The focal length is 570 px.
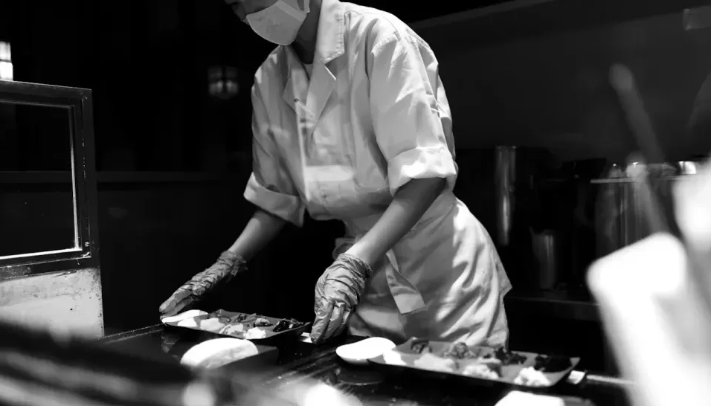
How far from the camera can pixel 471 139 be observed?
264cm

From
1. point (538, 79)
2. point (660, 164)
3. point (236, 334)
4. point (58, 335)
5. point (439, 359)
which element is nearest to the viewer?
point (58, 335)

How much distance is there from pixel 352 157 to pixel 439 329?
47cm

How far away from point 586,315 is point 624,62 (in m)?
1.05

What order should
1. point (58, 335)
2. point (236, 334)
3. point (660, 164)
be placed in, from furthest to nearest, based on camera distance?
point (660, 164) → point (236, 334) → point (58, 335)

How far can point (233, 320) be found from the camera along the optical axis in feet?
4.08

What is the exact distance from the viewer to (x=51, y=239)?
1613 millimetres

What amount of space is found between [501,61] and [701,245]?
1.14 m

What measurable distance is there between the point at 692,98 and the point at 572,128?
0.43 meters

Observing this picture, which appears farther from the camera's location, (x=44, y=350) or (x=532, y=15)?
(x=532, y=15)

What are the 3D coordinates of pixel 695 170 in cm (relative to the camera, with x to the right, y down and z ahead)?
(111, -11, 188)

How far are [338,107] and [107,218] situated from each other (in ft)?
3.02

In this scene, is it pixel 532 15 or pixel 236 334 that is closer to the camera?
pixel 236 334

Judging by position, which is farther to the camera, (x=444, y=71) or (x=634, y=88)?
(x=444, y=71)

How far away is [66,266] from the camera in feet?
3.75

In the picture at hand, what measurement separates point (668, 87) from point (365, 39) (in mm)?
1423

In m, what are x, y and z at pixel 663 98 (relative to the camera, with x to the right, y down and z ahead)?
(1.18, -0.40, 2.19)

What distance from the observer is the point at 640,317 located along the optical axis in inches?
73.0

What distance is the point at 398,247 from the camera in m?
1.46

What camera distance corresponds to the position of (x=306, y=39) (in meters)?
1.45

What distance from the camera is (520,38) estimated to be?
2454 mm

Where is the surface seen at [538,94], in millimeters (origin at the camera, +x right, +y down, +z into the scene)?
(781, -466, 2443)

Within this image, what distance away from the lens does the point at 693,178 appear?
182cm
